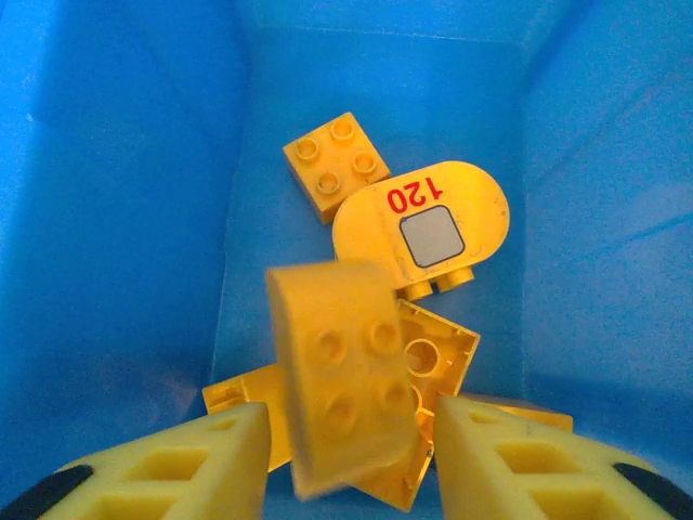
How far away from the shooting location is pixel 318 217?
18.2 centimetres

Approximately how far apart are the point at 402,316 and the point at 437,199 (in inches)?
1.70

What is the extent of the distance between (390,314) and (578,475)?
0.057 metres

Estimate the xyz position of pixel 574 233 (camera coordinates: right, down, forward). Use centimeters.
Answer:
(7.6, -0.9, 14.1)

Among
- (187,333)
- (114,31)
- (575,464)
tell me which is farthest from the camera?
(187,333)

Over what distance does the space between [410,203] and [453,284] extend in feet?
0.106

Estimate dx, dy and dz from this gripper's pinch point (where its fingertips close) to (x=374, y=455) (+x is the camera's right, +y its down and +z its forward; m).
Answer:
(0.006, 0.014, 0.013)

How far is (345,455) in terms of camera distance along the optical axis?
0.102 metres

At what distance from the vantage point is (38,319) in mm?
77

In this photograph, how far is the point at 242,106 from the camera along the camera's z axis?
0.186 metres

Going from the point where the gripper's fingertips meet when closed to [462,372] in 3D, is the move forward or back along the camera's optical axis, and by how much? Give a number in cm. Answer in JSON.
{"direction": "forward", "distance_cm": 4.9}

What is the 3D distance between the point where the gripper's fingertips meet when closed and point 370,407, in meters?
0.012

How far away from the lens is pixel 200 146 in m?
0.146

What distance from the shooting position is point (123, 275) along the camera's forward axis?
10.4cm

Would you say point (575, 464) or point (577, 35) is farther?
point (577, 35)

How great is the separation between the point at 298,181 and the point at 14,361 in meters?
0.121

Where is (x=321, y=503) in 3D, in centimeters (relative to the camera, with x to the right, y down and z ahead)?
(-1.0, 9.2, 15.9)

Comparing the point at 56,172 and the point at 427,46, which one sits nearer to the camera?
the point at 56,172

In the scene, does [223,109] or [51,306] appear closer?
[51,306]

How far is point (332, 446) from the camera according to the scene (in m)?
0.100

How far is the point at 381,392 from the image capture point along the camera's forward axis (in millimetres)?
105

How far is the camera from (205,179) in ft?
0.496

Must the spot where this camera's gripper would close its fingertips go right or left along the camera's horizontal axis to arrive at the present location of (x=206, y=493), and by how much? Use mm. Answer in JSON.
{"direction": "left", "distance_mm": 20}

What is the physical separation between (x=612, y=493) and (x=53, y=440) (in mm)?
98

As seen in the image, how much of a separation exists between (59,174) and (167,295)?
55mm

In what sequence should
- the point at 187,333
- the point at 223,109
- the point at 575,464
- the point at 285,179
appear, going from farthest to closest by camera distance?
the point at 285,179
the point at 223,109
the point at 187,333
the point at 575,464

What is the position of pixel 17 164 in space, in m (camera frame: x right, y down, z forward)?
(-0.056, -0.016, 0.071)
